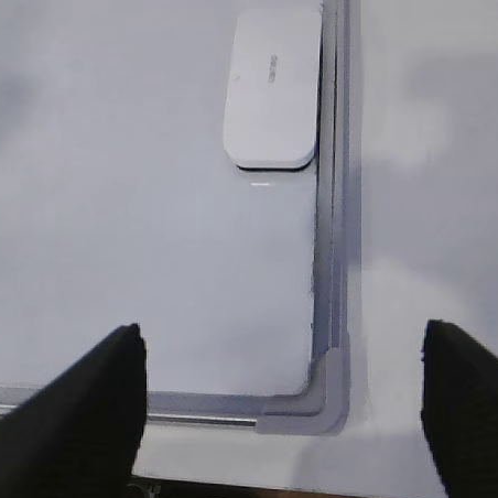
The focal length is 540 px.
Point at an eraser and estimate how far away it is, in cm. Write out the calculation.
Pixel: (274, 87)
Opposite edges: (227, 82), (317, 87)
Apparent span = √((317 - 227)² + (87 - 82)²) = 90 px
True span ≈ 6.3 cm
Depth = focal length · true span / apparent span = 540 · 6.3 / 90 = 37.8 cm
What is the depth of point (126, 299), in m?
0.347
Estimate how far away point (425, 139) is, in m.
0.382
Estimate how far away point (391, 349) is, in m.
0.326
